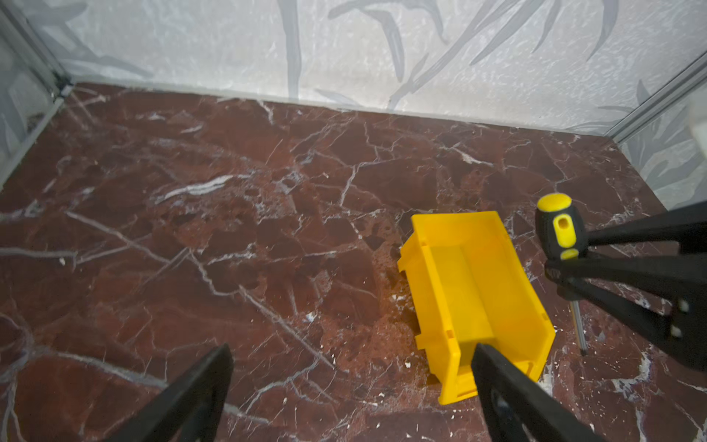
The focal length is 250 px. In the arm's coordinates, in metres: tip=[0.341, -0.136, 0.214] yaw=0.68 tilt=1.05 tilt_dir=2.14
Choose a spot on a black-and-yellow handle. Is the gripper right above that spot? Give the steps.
Black-and-yellow handle: at (560, 231)
Where the gripper would land: (314, 381)
Gap right in the picture ≈ 0.140 m
Gap up in the picture ≈ 0.070 m
Picture right, in the arm's axes = (cos(yaw), sin(yaw)) = (cos(0.68), sin(0.68)) = (0.778, 0.629)
Picture up, in the arm's axes = (-sin(yaw), cos(yaw)) = (-0.629, 0.778)
Move = gap right · picture right + gap up · picture up = 0.140 · (0.778, 0.629) + 0.070 · (-0.629, 0.778) = (0.065, 0.143) m
New position = tip + move = (0.341, -0.136) + (0.065, 0.143) = (0.406, 0.007) m
Distance to move = √(0.065² + 0.143²) = 0.157 m
Lined up (within 0.02 m)? 0.157 ≥ 0.02, so no
